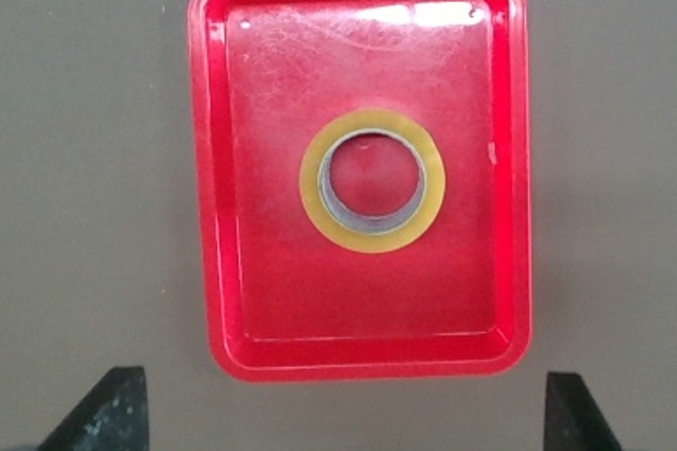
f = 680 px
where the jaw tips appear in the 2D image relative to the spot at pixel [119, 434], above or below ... above
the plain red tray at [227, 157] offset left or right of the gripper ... left: 12.7 centimetres
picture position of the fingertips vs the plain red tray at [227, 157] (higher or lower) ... lower
